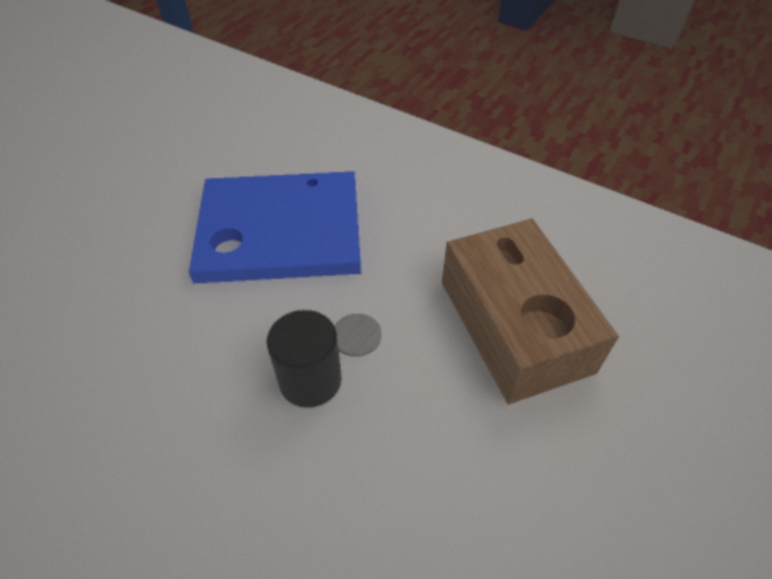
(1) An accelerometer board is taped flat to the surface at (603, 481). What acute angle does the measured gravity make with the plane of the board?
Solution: around 90°
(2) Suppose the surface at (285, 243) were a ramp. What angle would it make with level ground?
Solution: around 0°
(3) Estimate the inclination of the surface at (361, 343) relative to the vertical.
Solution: around 90°
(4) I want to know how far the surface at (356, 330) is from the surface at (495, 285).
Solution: around 3 in
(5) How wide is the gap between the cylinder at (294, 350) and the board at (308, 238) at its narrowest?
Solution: around 2 in
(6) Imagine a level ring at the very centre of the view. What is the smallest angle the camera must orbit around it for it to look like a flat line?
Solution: around 52°
